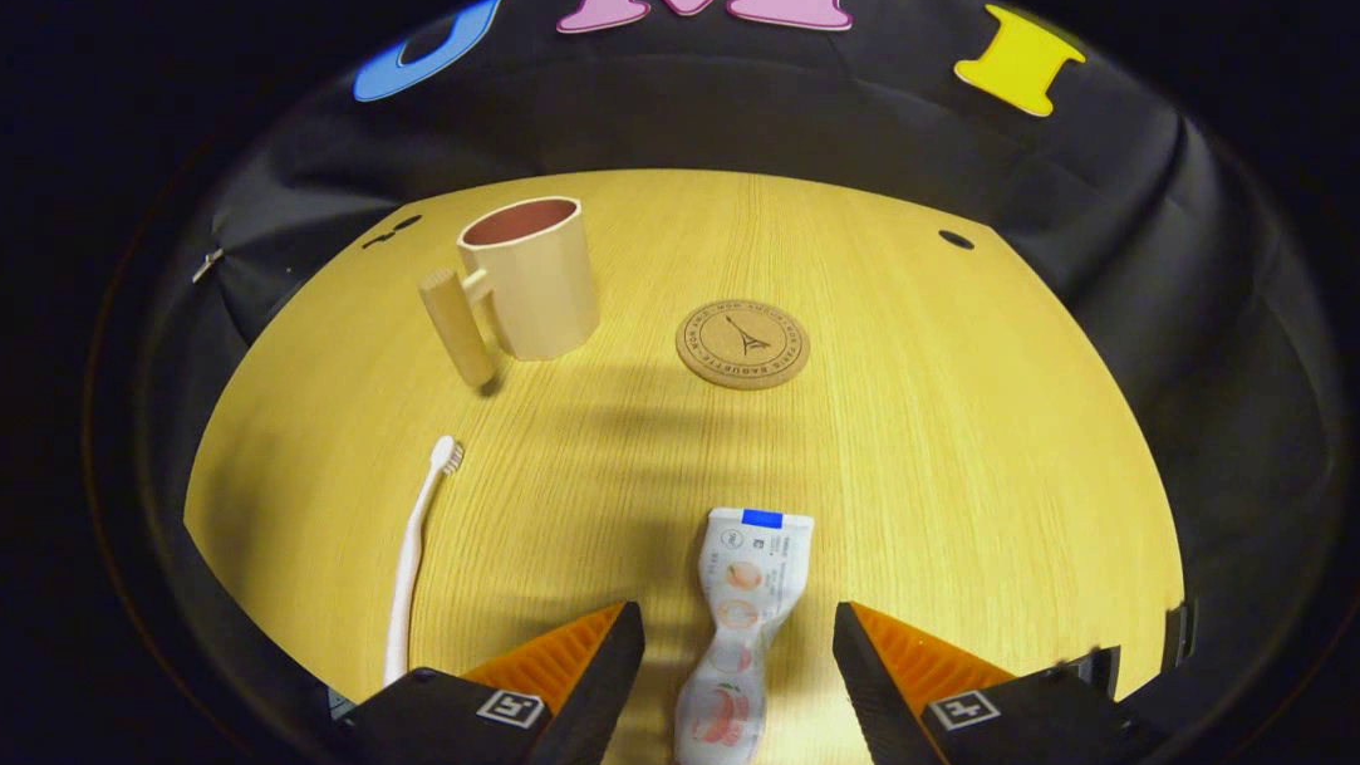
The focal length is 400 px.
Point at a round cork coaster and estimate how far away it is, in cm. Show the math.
Location: (740, 339)
Edges: (677, 344), (808, 344)
Apparent span = 808 - 677 = 131 px
Real span ~ 9.0 cm
Depth = focal length * real span / apparent span = 400 * 9.0 / 131 = 27.5 cm
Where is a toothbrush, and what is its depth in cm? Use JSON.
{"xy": [450, 452], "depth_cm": 18.2}
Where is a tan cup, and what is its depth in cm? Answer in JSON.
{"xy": [521, 245], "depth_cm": 16.4}
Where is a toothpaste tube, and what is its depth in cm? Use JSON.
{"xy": [756, 540], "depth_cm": 16.3}
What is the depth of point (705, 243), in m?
0.357
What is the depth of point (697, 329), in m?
0.269
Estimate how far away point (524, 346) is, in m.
0.225
